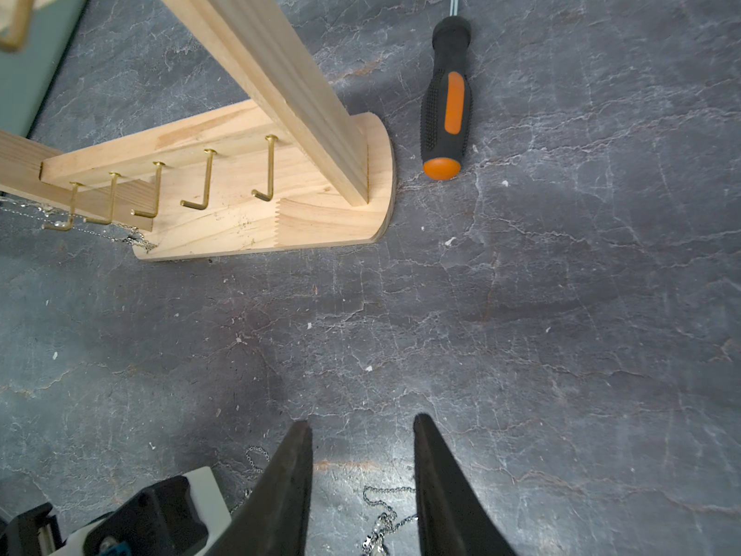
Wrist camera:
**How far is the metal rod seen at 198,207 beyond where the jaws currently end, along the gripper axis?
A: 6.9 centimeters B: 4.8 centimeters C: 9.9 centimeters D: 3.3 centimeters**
C

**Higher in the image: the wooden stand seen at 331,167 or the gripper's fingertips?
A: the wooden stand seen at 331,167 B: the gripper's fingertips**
A

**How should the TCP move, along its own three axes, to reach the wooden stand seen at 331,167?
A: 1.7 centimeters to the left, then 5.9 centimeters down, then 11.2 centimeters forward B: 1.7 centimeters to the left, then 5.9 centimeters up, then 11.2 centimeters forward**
B

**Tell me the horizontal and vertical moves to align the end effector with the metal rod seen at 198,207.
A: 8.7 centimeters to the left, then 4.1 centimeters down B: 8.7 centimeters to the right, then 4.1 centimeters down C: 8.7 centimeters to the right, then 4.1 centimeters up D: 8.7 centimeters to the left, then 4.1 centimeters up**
D

